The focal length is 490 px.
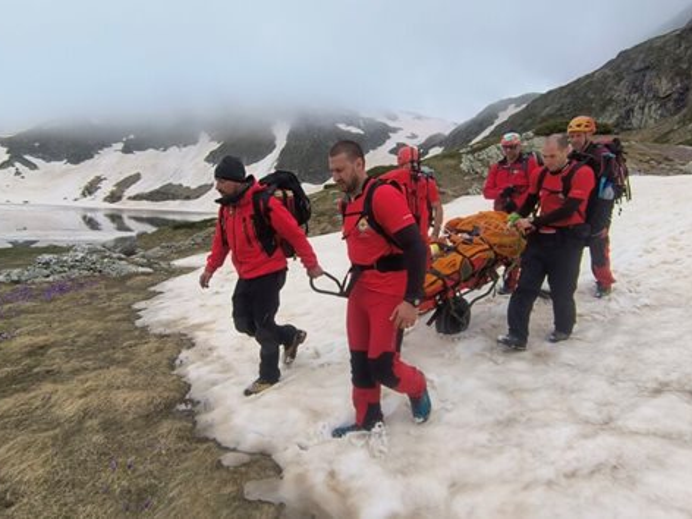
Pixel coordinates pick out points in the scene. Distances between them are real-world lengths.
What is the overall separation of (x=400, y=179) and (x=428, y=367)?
2922 mm

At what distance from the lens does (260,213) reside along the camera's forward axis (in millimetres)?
6217

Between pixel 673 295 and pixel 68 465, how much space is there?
905cm

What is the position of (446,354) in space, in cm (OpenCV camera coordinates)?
(143, 135, 714)

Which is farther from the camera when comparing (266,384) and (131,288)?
(131,288)

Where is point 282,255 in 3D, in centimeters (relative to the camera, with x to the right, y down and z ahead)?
(-85, -5, 649)

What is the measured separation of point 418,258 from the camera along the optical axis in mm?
4575

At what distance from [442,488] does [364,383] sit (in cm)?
128

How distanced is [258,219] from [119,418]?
3189mm

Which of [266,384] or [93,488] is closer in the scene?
[93,488]

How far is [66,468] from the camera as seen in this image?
5267mm

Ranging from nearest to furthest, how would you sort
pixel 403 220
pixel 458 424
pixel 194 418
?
pixel 403 220 < pixel 458 424 < pixel 194 418

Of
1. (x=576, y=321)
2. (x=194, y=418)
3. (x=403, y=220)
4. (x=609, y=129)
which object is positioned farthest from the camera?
(x=609, y=129)

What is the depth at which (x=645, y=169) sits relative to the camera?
33457mm

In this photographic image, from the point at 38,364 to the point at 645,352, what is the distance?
9.56 metres

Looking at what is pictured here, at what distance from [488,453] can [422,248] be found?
209 centimetres

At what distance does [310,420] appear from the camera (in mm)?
5843

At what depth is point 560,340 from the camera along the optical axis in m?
7.05

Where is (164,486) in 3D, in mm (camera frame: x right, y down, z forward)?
(-1839, 2297, 4943)

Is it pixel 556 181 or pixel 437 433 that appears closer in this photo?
pixel 437 433

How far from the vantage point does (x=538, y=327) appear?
764 centimetres

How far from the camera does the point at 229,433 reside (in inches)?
231

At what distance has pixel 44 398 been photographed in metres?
6.94
